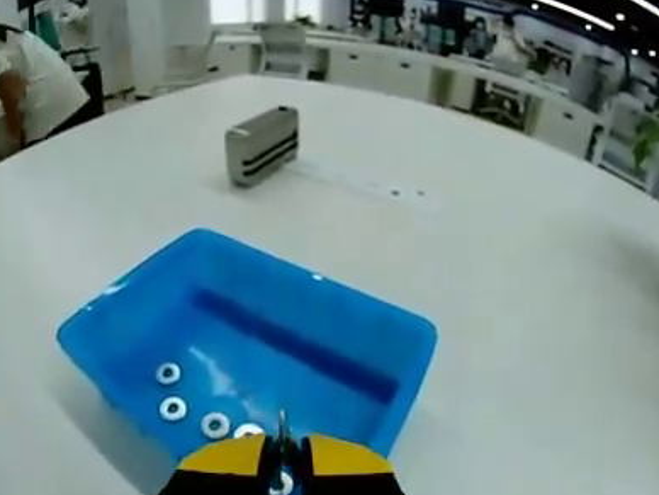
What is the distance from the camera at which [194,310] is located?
0.769 ft

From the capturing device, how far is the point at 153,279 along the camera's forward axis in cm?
20.2

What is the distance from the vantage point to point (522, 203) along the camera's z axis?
442mm

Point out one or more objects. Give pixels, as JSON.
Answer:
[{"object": "tweezers", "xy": [282, 432]}]

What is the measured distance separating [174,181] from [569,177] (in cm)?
67.5

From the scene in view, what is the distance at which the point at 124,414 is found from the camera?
16.6cm

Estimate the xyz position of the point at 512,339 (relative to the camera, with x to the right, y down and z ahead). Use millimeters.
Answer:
(142, 68, 245)

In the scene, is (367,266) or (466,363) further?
(367,266)

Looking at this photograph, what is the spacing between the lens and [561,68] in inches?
143.29

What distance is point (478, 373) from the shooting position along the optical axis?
21.9 centimetres

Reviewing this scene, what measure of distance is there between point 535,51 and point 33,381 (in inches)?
214.23

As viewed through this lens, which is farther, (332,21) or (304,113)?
(332,21)

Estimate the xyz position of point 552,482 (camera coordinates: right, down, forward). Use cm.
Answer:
(14.2, 13.6, 15.2)

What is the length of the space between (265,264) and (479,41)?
5.429m

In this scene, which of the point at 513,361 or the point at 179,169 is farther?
the point at 179,169

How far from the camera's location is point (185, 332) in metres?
0.220

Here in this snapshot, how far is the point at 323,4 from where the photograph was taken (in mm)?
5199

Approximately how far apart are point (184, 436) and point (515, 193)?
491 mm
